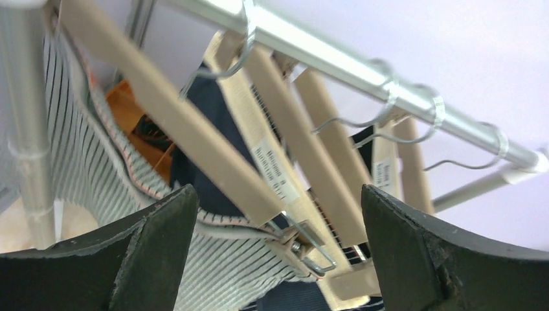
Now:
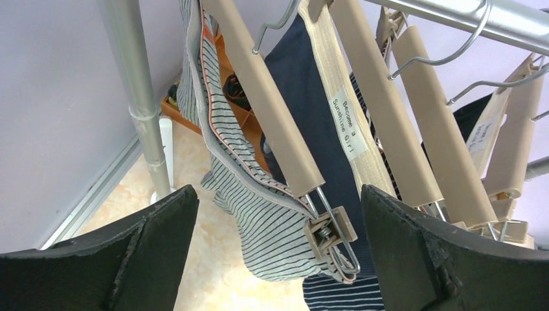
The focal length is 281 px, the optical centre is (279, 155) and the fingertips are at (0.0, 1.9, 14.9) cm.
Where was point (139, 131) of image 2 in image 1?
[19, 172]
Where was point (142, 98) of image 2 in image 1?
[30, 132]
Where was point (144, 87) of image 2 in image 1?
[36, 120]
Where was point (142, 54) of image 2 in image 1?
[40, 89]
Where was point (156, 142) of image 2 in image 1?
[43, 186]
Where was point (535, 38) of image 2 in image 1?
[423, 111]
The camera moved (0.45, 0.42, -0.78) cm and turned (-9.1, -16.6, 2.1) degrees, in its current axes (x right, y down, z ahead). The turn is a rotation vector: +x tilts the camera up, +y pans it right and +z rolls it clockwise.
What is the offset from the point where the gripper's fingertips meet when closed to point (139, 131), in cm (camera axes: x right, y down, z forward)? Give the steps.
Same point in image 1: (19, 172)
Lens distortion: small
With the camera's turn undone = (19, 172) rotated by (9.1, 16.6, -2.1) degrees = (141, 134)
Disparity in y = 134 - 131 = 3 px, too small to triangulate
Depth by eye ≈ 26.1 cm
Right of the camera = (x - centre x) · depth / focal length = (139 - 279) · 26.1 / 281 = -13.0 cm
Down from the camera = (y - centre y) · depth / focal length = (131 - 155) · 26.1 / 281 = -2.2 cm
From the fingertips = (right, down, depth) - fingertips = (-13.0, -2.2, 26.1) - (0.0, 1.9, 14.9) = (-13.0, -4.1, 11.2) cm
Would the fingertips close on that exact spot? no
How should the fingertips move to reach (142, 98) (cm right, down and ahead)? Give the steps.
Same point in image 1: (30, 132)
Lens distortion: small
With the camera's turn undone = (30, 132) rotated by (9.1, 16.6, -2.1) degrees = (144, 101)
Disparity in y = 101 - 98 = 3 px, too small to triangulate
Depth by eye ≈ 21.5 cm
Right of the camera = (x - centre x) · depth / focal length = (142 - 279) · 21.5 / 281 = -10.5 cm
Down from the camera = (y - centre y) · depth / focal length = (98 - 155) · 21.5 / 281 = -4.4 cm
From the fingertips = (right, down, depth) - fingertips = (-10.5, -4.4, 21.5) - (0.0, 1.9, 14.9) = (-10.5, -6.3, 6.6) cm
Would the fingertips close on that exact spot? no
